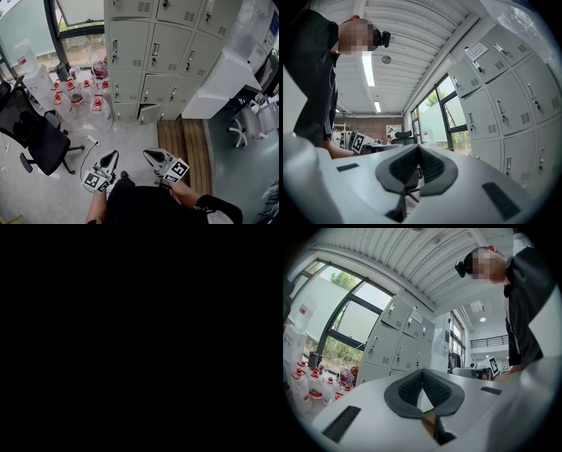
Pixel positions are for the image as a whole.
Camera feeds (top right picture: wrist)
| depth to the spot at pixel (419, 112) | 11.5 feet. |
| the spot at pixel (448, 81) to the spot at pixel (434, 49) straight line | 3.0 feet. |
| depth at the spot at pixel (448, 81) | 5.9 feet. |
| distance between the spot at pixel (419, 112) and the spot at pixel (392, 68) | 7.7 feet. |
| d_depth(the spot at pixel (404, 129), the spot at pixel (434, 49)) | 11.0 feet. |
